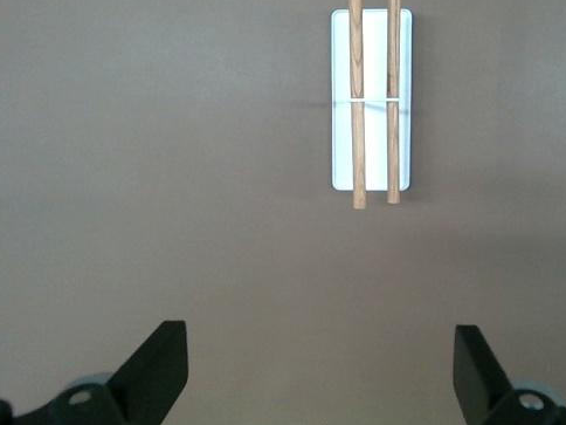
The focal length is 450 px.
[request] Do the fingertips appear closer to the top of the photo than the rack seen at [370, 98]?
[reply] No.
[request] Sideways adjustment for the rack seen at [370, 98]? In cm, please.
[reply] To line the gripper up with the rack seen at [370, 98], it needs to move 3.4 cm to the right.
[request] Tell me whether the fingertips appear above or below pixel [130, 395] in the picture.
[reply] The fingertips appear above pixel [130, 395] in the picture.
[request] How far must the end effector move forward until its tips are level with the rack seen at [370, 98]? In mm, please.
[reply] In the gripper's forward direction, the gap from the tips to the rack seen at [370, 98] measures 402 mm.
